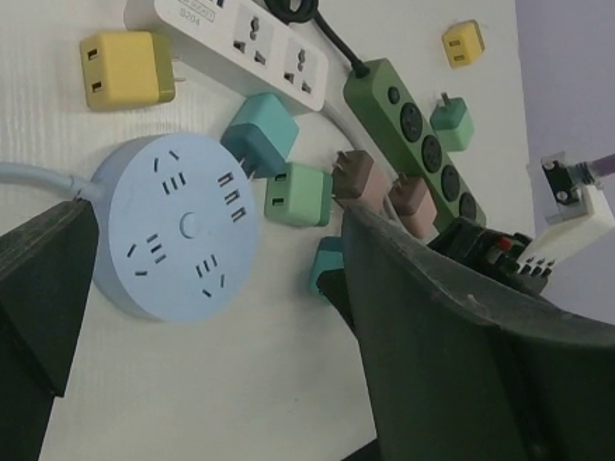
If the white power strip @ (x=219, y=31) were exchanged with the green power strip @ (x=378, y=99), would the white power strip @ (x=219, y=31) have to travel rightward in the camera's view?
yes
Which direction, right or left, must x grow across the image so that the white power strip @ (x=219, y=31) gets a larger x than the green power strip @ (x=378, y=99)?
left
